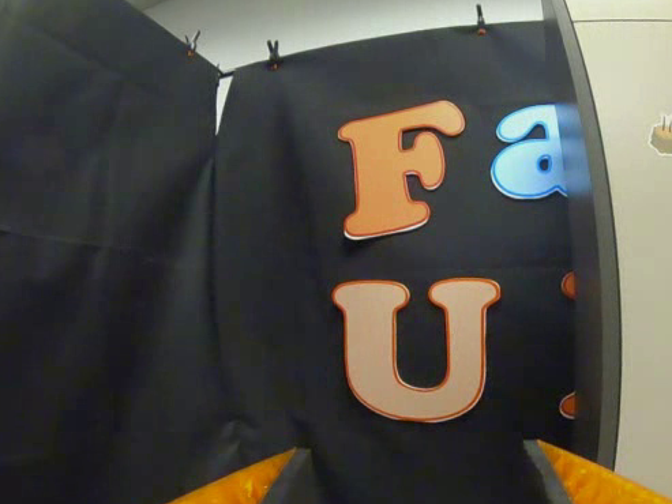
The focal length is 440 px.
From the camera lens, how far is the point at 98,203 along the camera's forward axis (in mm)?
668

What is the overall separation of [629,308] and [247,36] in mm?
1972

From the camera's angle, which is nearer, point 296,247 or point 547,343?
point 547,343

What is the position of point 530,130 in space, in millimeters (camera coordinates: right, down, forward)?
(396, -292, 806)

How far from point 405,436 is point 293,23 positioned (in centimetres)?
179.8

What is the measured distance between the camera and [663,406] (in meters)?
0.283

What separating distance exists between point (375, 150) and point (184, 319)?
565 millimetres

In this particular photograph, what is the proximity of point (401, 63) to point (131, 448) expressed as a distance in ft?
3.503

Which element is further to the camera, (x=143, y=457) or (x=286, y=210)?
(x=286, y=210)

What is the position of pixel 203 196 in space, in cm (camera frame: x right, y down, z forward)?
(-30.2, -13.9, 94.9)

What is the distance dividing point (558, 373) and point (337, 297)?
483 mm

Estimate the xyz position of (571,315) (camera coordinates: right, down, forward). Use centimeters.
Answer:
(44.1, 13.9, 72.8)

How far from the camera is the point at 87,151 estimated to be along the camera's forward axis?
65.1cm

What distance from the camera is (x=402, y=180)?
2.932 feet

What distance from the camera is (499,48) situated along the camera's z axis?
2.823 ft

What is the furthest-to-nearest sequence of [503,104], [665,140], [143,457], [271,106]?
[271,106], [503,104], [143,457], [665,140]

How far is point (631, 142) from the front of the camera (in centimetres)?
33.1

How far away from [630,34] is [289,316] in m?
0.838

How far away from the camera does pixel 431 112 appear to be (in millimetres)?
890

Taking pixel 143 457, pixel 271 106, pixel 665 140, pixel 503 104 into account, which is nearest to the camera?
pixel 665 140

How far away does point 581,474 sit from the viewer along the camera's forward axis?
4.05 inches

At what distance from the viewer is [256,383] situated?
2.892ft

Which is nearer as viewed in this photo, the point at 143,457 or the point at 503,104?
the point at 143,457
